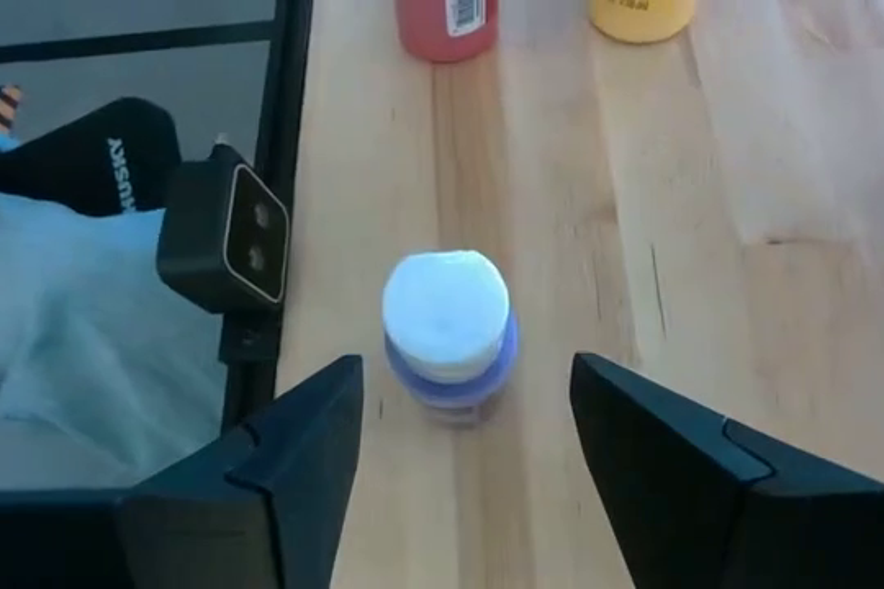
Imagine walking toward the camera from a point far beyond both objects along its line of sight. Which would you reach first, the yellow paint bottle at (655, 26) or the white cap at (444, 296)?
the yellow paint bottle
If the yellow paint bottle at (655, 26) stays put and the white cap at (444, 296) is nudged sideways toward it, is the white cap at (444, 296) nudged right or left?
right
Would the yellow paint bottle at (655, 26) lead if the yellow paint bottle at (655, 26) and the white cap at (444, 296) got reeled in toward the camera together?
no
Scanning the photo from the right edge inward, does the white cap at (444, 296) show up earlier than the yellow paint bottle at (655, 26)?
no
